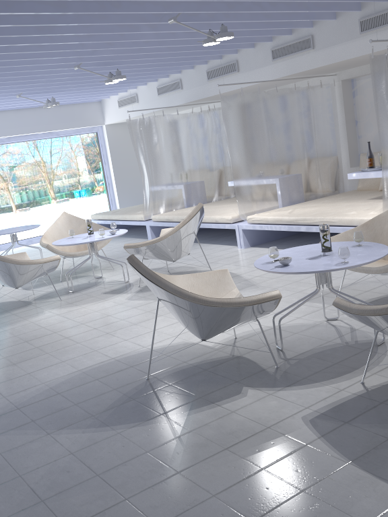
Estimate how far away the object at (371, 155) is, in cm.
673.0
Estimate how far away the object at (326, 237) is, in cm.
368.5
